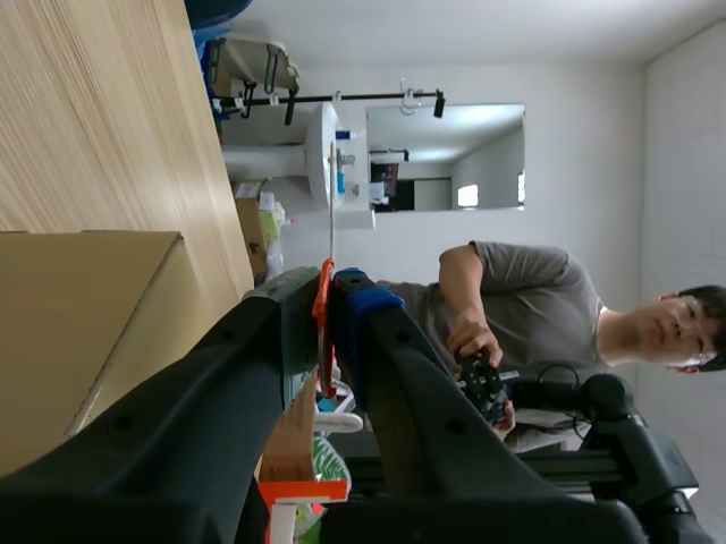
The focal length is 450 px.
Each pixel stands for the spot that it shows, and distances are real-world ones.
Operator: For the log: distance between the spot at pixel 537,58 and the spot at pixel 528,292?
Robot: Around 171.7 cm.
Operator: For the log: distance between the spot at pixel 180,421 and the spot at pixel 708,227?
Robot: Around 248.4 cm.
Operator: For the log: distance between the spot at pixel 25,450 and the spot at pixel 680,428?
Robot: Around 280.9 cm.
Operator: Can you tell how far the spot at pixel 528,292 is from the camera?
Robot: Around 108.2 cm.
Operator: Estimate the camera's range to the spot at pixel 180,421.
Robot: Around 6.4 cm.
Operator: Which one's further back, the spot at pixel 708,227 or the spot at pixel 25,450?
Robot: The spot at pixel 708,227.
